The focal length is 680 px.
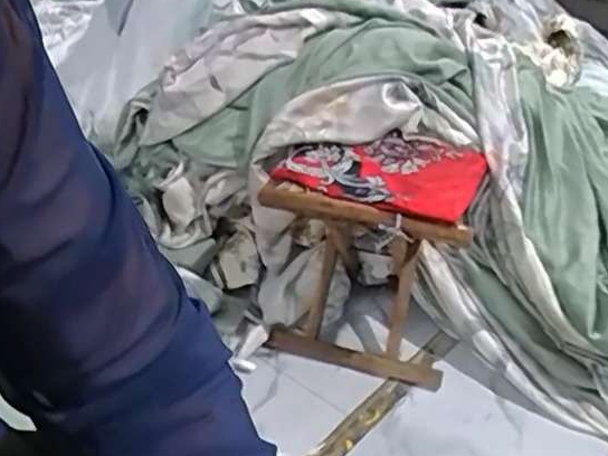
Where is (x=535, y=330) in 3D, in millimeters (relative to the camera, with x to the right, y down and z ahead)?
(360, 159, 1058)

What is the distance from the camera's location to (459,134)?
42.34 inches

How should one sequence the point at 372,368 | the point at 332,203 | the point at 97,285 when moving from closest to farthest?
the point at 97,285, the point at 332,203, the point at 372,368

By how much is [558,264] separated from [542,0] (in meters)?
1.019

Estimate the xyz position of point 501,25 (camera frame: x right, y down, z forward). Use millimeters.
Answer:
(403, -414, 1391)

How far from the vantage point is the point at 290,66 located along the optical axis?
115.8 centimetres

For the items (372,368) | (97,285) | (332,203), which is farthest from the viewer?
(372,368)

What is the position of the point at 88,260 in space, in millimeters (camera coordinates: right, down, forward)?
(-92, 14, 290)

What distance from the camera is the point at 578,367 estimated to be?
3.420 ft

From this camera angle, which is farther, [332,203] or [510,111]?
[510,111]

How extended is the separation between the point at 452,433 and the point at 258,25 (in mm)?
736

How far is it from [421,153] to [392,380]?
1.175 feet

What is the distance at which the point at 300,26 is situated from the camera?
1165mm

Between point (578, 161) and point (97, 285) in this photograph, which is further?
point (578, 161)

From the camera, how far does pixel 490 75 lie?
1150mm

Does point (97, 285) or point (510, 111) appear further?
point (510, 111)

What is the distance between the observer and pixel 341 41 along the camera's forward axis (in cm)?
115.4

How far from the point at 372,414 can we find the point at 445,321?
8.43 inches

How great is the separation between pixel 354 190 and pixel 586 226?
36.3cm

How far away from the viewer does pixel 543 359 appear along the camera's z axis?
41.62 inches

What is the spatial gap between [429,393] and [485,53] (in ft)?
1.996

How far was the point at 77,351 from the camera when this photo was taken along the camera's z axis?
290 millimetres

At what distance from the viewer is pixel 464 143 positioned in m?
1.068
